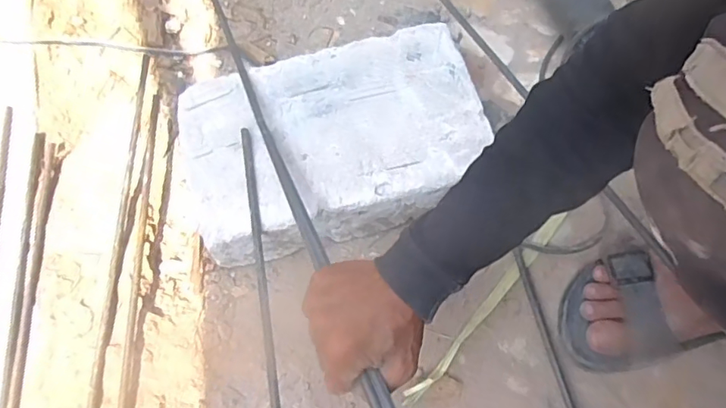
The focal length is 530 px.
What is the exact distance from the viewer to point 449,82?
1.839 feet

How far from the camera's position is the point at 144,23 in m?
0.75

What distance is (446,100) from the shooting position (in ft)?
1.80

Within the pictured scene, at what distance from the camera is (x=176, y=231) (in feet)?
2.04

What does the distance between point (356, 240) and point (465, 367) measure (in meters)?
0.18

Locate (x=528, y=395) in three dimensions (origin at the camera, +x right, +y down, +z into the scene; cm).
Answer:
(16.4, 19.0, 52.2)

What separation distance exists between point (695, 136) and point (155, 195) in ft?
1.93

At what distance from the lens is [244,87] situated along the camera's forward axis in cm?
57.9

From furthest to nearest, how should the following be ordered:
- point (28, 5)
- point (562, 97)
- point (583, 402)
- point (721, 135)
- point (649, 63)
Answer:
point (28, 5) → point (583, 402) → point (562, 97) → point (649, 63) → point (721, 135)

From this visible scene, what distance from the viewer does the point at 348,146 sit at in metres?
0.54

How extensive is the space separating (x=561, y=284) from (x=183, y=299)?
414 mm

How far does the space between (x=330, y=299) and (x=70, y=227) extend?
1.240ft

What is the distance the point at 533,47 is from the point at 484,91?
0.298 feet

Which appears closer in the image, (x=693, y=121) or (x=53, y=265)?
(x=693, y=121)

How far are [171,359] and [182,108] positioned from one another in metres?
0.27

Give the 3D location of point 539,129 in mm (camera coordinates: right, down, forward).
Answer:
(120, -51, 359)

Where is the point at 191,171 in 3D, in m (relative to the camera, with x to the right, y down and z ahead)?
(-0.183, -0.034, 0.561)

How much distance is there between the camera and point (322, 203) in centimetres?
52.5

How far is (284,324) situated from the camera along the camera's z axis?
58.4 centimetres

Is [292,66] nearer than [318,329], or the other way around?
[318,329]

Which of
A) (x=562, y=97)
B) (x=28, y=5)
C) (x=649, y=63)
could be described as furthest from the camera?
(x=28, y=5)

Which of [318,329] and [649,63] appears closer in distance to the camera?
[649,63]

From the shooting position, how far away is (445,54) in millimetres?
573
